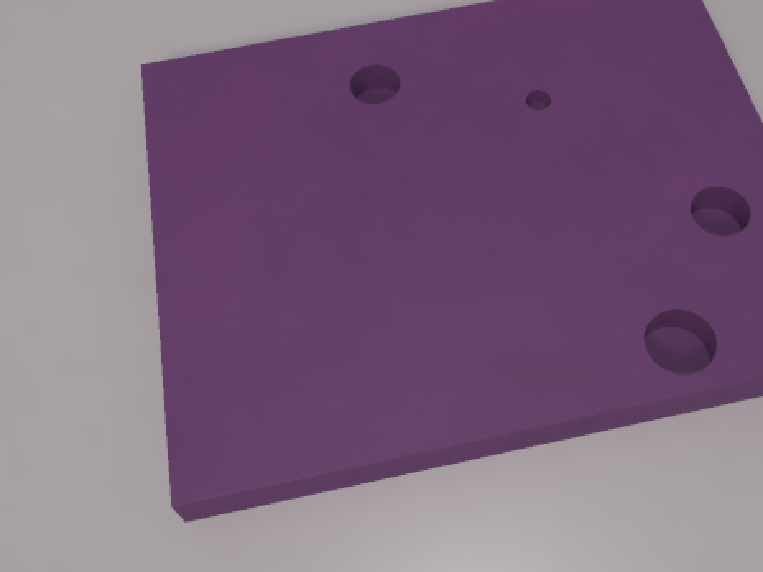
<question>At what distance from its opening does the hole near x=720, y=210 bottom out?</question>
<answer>11mm.</answer>
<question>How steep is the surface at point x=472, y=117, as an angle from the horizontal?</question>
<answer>0°.</answer>
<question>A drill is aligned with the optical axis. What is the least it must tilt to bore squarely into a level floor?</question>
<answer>30°.</answer>
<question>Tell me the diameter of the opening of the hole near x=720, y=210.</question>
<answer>16mm.</answer>
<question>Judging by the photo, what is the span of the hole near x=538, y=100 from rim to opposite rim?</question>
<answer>8mm.</answer>
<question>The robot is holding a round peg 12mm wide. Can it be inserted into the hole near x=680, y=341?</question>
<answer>Yes.</answer>
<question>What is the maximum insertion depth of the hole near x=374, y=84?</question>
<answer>11mm.</answer>
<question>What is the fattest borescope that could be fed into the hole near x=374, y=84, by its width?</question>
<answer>16mm.</answer>
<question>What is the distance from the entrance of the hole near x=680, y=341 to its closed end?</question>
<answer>10mm.</answer>
